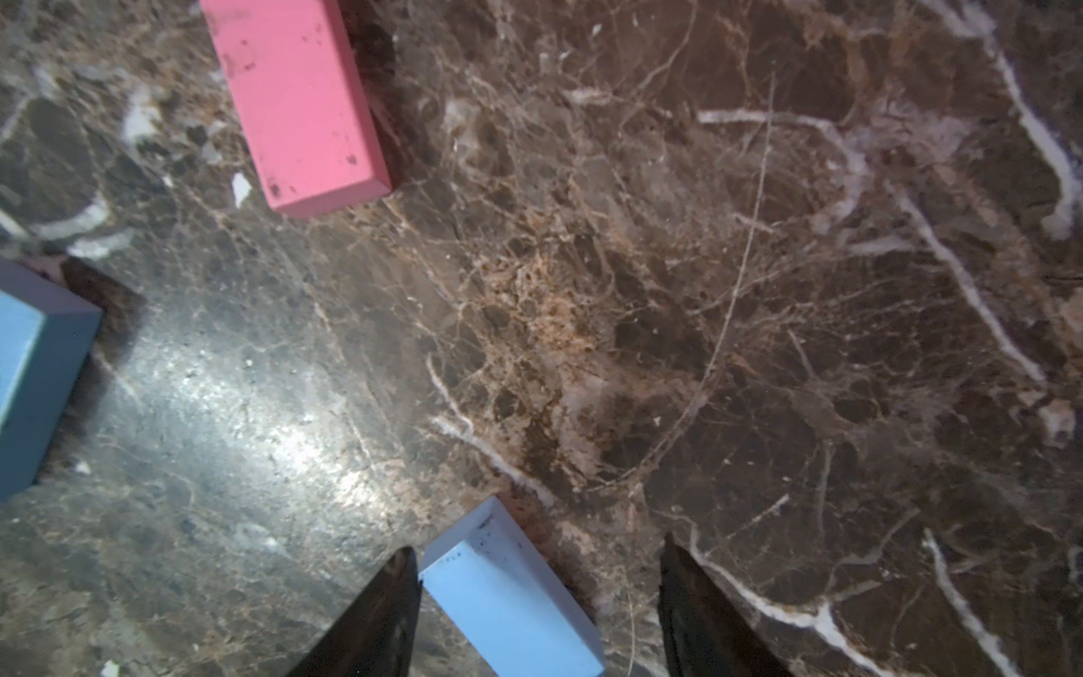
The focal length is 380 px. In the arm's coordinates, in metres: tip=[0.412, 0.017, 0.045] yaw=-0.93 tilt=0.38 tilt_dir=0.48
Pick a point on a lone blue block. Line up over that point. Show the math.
Lone blue block: at (511, 597)
Spot straight below the gripper: (532, 503)
Gap right in the image ≈ -0.007 m
Gap up in the image ≈ -0.021 m
Image right, in the arm's axes = (cos(yaw), sin(yaw)) = (cos(-0.93), sin(-0.93)) = (0.598, -0.802)
Image up, in the arm's axes = (-sin(yaw), cos(yaw)) = (0.802, 0.598)
Move = gap right × image right + gap up × image up = -0.007 × (0.598, -0.802) + (-0.021) × (0.802, 0.598) = (-0.021, -0.007) m
Target = tip + move = (0.412, 0.017) + (-0.021, -0.007) = (0.391, 0.010) m
Distance to move = √((-0.021)² + (-0.007)²) = 0.022 m
Already lined up (within 0.02 m)? 0.022 ≥ 0.02, so no
